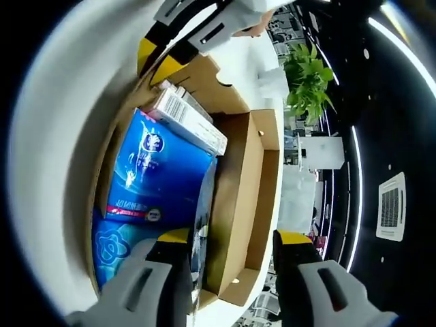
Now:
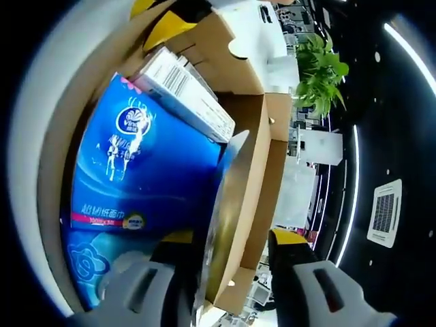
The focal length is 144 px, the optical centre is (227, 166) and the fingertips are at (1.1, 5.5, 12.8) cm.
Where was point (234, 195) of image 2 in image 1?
[229, 201]
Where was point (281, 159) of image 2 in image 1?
[274, 167]
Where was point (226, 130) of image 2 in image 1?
[220, 145]
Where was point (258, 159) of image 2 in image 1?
[250, 168]
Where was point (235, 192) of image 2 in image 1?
[230, 198]
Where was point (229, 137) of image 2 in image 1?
[223, 150]
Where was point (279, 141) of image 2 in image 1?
[270, 150]
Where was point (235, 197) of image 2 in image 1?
[230, 203]
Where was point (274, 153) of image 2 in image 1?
[267, 162]
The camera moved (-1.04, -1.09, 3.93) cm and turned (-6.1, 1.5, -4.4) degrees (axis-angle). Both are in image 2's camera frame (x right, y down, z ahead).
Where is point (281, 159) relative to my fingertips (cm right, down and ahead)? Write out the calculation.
Same point in image 1: (274, 167)
Lens distortion: too large to triangulate
Estimated depth ~ 29.6 cm
Right of the camera ~ 11.7 cm
Down from the camera ~ -1.4 cm
From the fingertips = (right, down, depth) - fingertips = (11.7, -1.4, 29.6) - (1.1, 5.5, 12.8) = (10.6, -6.9, 16.8) cm
Between the fingers? no
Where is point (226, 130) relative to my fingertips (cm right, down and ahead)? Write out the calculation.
Same point in image 1: (220, 145)
Lens distortion: small
Corrected for the turn = (220, 145) rotated by (6.1, -1.5, 4.4) degrees = (218, 128)
Shift in x = 218 - 226 = -8 px, too small to triangulate
Estimated depth ~ 15.4 cm
Right of the camera = (x - centre x) * depth / focal length = (226 - 227) * 15.4 / 144 = -0.1 cm
Down from the camera = (y - centre y) * depth / focal length = (130 - 166) * 15.4 / 144 = -3.8 cm
From the fingertips = (right, down, depth) - fingertips = (-0.1, -3.8, 15.4) - (1.1, 5.5, 12.8) = (-1.2, -9.3, 2.6) cm
Between the fingers? no
